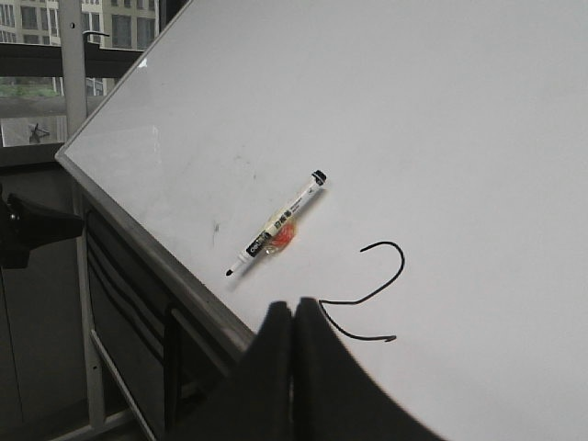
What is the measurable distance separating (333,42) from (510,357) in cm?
42.8

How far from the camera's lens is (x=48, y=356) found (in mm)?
1139

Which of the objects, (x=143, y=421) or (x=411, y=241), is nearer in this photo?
(x=411, y=241)

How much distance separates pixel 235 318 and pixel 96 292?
665mm

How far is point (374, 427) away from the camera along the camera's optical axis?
63 mm

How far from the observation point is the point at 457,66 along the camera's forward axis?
435 mm

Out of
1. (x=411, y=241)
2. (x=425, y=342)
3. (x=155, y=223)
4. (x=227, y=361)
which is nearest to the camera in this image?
(x=425, y=342)

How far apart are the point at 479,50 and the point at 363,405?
1.428 ft

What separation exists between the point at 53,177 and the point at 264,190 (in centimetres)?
68.3

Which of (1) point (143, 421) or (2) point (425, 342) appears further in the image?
(1) point (143, 421)

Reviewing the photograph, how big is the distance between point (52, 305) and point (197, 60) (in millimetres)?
717

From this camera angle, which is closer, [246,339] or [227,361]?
[246,339]

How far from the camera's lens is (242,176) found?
0.535 m

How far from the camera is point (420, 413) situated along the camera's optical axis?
298mm

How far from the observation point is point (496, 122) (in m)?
0.379

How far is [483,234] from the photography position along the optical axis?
1.101 feet

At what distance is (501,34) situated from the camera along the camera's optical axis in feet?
1.396

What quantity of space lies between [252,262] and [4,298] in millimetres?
854

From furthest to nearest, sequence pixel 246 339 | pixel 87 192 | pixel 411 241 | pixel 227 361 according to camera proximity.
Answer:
pixel 87 192
pixel 227 361
pixel 246 339
pixel 411 241

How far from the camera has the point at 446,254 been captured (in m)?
0.344

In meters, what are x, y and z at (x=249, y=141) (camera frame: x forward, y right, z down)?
(0.564, -0.061, -0.088)

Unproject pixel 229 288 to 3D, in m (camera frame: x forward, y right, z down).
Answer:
(0.453, -0.069, 0.079)

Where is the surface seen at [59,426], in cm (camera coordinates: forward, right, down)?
(123.1, -64.7, 58.6)
